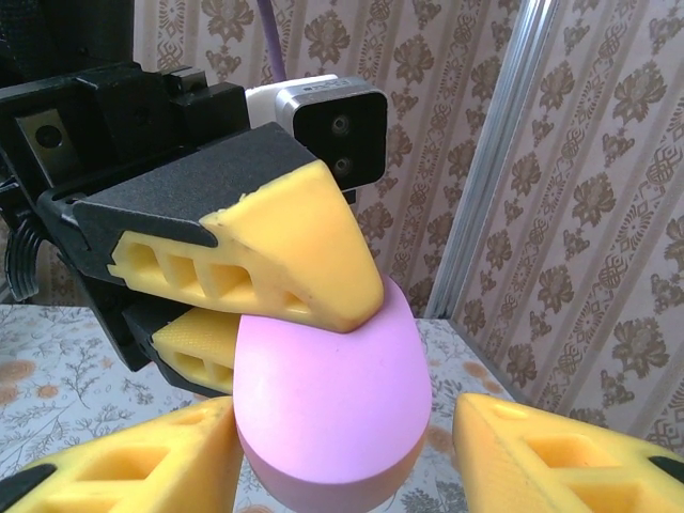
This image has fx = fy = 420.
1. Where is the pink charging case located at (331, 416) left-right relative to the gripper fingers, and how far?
Left by 0.4 cm
